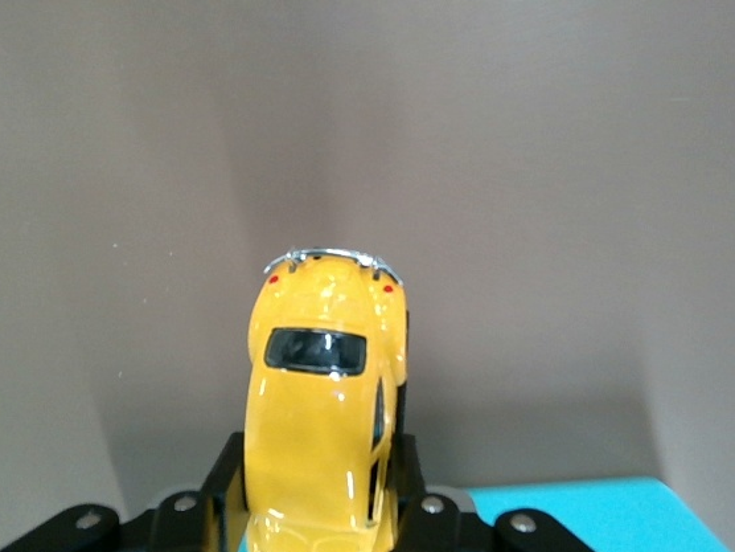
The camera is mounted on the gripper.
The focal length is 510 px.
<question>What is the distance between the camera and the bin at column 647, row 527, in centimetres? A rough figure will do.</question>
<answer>24</answer>
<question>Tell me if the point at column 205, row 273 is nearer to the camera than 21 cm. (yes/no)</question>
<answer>no</answer>
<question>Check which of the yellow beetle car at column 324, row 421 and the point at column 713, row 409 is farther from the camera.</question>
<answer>point at column 713, row 409</answer>
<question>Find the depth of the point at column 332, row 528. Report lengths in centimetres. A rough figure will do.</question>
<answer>14</answer>
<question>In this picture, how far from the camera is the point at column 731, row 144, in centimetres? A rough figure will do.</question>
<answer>25</answer>
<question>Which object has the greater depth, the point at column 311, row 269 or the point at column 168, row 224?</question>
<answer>point at column 168, row 224</answer>
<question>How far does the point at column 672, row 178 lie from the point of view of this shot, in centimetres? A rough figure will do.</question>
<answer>25</answer>
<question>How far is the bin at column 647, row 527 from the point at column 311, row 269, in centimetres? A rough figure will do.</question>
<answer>21</answer>
